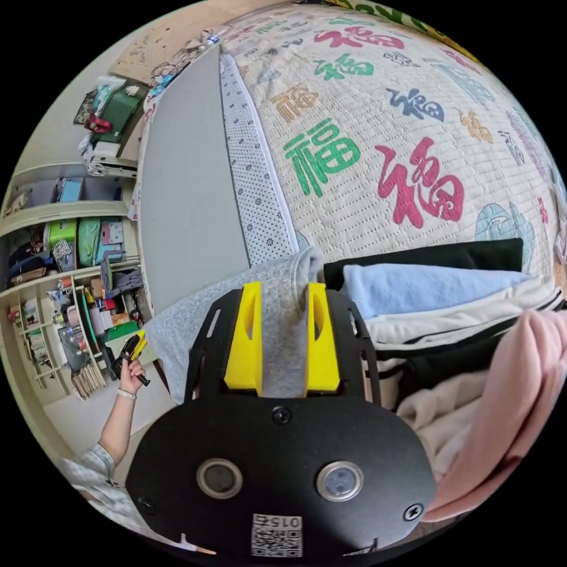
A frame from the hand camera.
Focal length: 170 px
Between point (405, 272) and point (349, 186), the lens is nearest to point (405, 272).
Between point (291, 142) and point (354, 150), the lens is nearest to point (354, 150).
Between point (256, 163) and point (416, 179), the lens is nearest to point (416, 179).
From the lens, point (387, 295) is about 0.162 metres away.
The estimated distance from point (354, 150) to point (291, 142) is 0.104 metres.
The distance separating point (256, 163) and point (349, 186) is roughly 0.159 metres.
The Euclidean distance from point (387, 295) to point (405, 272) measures 0.032 metres.
